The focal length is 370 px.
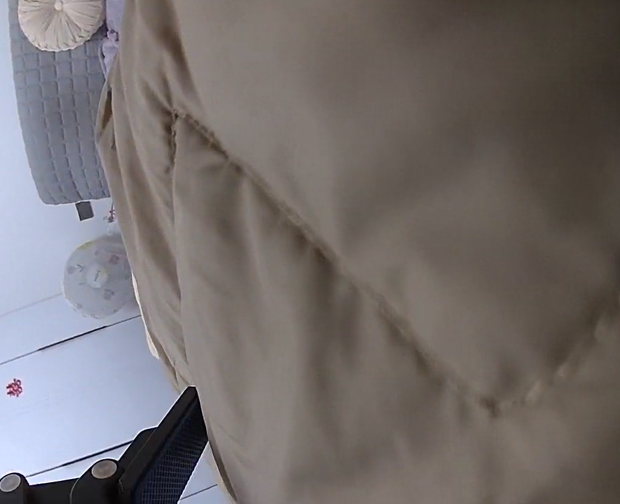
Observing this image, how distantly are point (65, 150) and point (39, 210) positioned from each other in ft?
1.873

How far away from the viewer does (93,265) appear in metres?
1.887

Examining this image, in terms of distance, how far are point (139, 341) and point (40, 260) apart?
0.833m

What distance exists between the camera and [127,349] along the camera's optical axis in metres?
1.978

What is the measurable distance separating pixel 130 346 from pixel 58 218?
86.9 cm

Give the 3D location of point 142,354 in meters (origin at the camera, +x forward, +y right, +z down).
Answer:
(1.984, -0.997, 0.575)

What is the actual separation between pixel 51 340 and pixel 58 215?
776 millimetres

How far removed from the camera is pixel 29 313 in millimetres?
1951

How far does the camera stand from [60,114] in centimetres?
122.3

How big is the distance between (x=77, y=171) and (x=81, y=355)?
1103mm

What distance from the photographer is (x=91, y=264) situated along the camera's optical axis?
188.3 centimetres

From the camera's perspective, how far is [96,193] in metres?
1.574

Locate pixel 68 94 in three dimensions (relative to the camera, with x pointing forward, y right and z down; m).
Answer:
(1.177, -0.982, -0.657)

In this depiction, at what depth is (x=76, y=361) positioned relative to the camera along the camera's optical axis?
6.025ft

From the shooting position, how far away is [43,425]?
4.951 feet

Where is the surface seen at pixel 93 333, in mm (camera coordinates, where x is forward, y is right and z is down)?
(1996, -1353, 461)

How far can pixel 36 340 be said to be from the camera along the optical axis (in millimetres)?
1843
